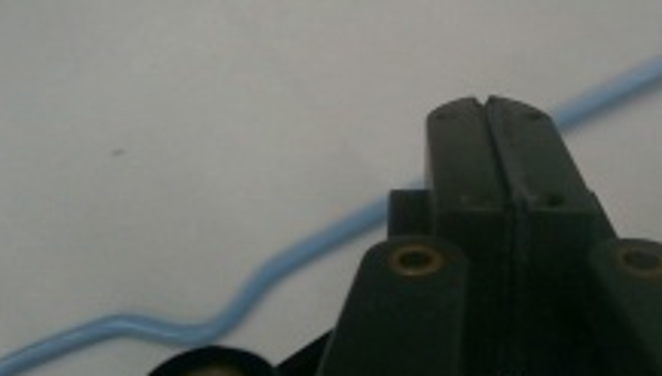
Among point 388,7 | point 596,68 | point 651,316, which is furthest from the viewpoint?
point 388,7

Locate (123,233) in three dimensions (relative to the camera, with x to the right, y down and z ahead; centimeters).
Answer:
(-5.2, 1.1, 17.9)

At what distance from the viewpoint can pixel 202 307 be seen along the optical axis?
0.166 meters

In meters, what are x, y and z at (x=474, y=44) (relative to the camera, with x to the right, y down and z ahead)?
(0.038, -0.038, 0.169)

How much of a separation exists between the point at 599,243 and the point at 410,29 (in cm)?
11.7

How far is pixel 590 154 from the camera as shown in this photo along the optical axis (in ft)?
0.498

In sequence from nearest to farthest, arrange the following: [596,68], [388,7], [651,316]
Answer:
1. [651,316]
2. [596,68]
3. [388,7]

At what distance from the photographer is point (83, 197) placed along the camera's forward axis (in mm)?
185

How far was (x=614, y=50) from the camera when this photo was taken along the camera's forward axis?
0.519ft

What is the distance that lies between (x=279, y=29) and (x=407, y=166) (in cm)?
5.6

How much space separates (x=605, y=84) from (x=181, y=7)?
0.401ft

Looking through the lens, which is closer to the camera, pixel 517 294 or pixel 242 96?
pixel 517 294

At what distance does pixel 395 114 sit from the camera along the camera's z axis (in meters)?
0.169

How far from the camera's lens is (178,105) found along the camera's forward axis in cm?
18.7

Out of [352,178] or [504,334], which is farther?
[352,178]

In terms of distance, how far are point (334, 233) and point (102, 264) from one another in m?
0.060

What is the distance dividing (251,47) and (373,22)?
3.5 centimetres

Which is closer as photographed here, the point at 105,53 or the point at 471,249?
the point at 471,249

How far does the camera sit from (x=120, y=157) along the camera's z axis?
187 millimetres

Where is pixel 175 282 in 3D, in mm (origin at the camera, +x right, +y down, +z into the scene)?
(-37, 22, 170)

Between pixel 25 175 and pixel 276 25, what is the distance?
79 millimetres

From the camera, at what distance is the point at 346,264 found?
160 millimetres

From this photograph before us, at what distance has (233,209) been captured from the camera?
0.172 m
